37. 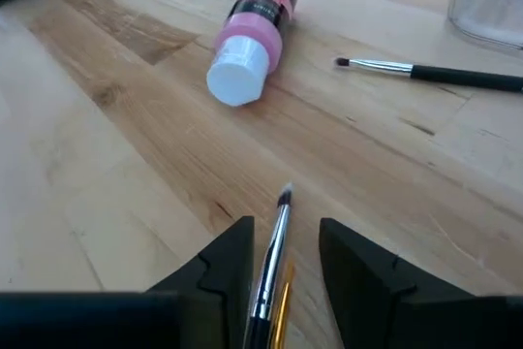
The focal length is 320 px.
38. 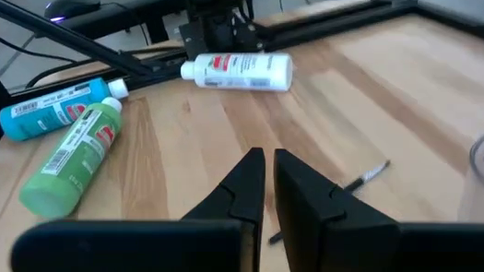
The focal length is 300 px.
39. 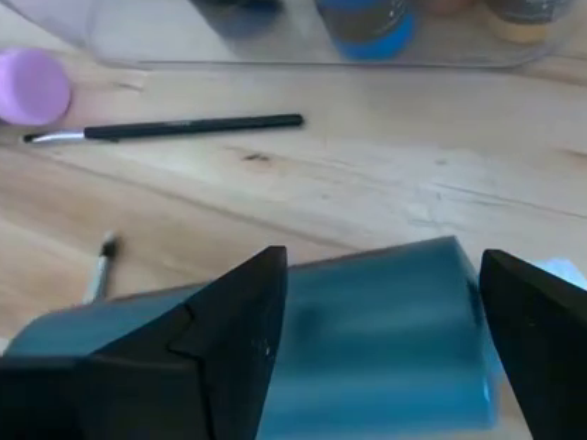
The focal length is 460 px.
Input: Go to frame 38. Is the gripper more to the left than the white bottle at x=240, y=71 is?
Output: No.
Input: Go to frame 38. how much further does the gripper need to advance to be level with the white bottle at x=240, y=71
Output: Approx. 30.6cm.
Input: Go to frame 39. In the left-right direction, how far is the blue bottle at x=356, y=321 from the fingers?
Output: Left 0.7cm.
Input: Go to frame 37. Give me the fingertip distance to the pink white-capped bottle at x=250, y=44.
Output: Approx. 9.1cm.
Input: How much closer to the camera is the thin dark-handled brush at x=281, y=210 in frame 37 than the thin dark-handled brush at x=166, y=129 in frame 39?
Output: 7.7cm.
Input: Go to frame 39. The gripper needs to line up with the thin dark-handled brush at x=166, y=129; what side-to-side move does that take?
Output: Left 8.8cm.
